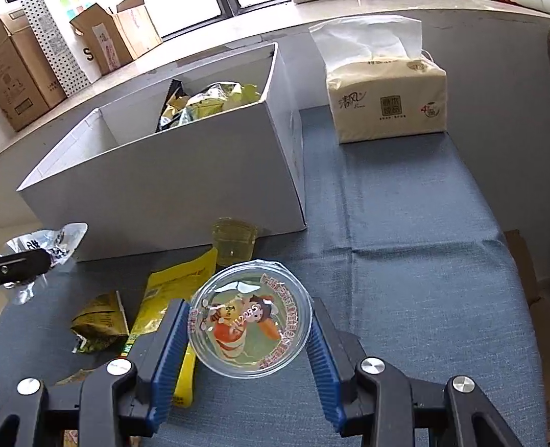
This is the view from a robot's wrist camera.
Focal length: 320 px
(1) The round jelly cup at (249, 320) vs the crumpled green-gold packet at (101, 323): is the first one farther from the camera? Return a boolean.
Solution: False
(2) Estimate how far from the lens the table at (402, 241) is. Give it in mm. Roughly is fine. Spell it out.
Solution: Two hundred thirty-two millimetres
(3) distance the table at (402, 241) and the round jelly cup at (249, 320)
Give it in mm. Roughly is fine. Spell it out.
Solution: One hundred sixty-eight millimetres
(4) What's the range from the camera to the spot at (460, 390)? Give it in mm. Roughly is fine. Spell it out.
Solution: Sixty-three millimetres
